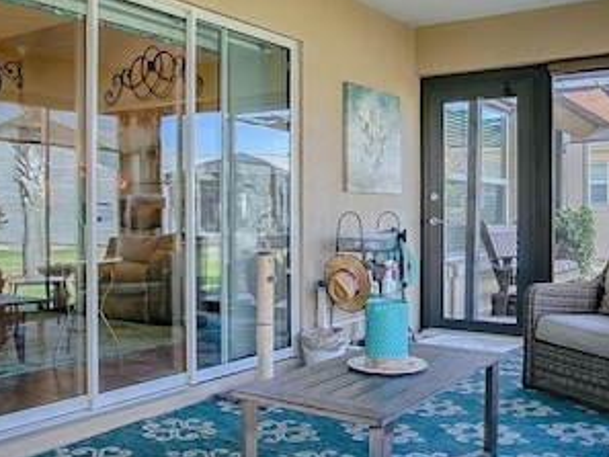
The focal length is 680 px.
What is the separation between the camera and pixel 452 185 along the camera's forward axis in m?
6.14

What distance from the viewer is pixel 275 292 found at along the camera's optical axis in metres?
4.80

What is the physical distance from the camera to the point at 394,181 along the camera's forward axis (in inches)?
230

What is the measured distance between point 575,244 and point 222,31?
3.40 m

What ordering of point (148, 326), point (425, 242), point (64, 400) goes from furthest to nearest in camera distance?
1. point (425, 242)
2. point (148, 326)
3. point (64, 400)

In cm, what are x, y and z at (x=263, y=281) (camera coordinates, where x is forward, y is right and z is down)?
(407, -23, 32)

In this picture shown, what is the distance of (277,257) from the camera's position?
4851 mm

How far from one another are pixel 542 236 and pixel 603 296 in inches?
62.6

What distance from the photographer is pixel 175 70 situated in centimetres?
424

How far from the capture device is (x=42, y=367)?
3960 mm

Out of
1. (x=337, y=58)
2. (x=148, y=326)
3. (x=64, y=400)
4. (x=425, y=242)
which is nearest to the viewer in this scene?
(x=64, y=400)

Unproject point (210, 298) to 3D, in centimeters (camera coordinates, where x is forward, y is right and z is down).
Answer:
(441, -59, 45)

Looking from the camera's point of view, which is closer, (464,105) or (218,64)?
(218,64)

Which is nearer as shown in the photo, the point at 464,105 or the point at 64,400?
the point at 64,400

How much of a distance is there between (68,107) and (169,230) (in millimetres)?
917

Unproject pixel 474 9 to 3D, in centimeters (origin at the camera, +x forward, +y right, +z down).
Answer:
(562, 144, -185)

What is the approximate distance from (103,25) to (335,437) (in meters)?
2.51

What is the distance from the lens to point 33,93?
452 centimetres

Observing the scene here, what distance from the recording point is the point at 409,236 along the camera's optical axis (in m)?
6.12

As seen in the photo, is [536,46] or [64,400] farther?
[536,46]

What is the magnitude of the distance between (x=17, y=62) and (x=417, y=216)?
11.4ft

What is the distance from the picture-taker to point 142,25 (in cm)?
400

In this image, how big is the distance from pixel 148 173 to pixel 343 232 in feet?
5.59
